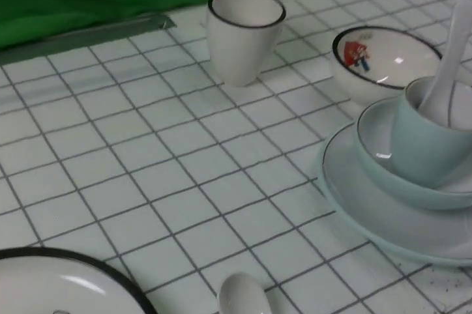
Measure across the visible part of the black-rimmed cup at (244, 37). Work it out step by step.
Actual size ≈ 6.9 cm
Endpoints: (206, 25), (272, 47)
Apparent size = √((272 − 206)² + (47 − 25)²) = 70 px
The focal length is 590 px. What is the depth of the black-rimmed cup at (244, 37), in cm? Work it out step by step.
Distance from the camera = focal length × actual size / apparent size = 590 × 6.9 / 70 = 58.2 cm
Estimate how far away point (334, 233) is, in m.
0.484
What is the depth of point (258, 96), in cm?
61.1
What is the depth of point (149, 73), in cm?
61.5
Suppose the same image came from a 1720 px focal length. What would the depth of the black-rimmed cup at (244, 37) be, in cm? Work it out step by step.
Distance from the camera = focal length × actual size / apparent size = 1720 × 6.9 / 70 = 169.5 cm
